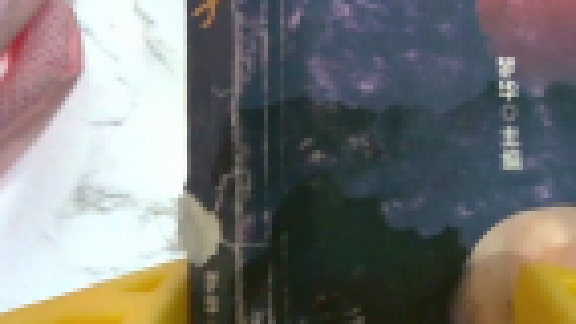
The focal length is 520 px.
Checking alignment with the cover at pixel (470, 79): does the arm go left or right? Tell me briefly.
Hmm, right.
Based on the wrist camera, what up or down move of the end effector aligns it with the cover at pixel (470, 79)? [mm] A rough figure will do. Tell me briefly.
It's 36 mm up.
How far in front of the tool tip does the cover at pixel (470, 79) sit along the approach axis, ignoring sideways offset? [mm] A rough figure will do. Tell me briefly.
About 13 mm.
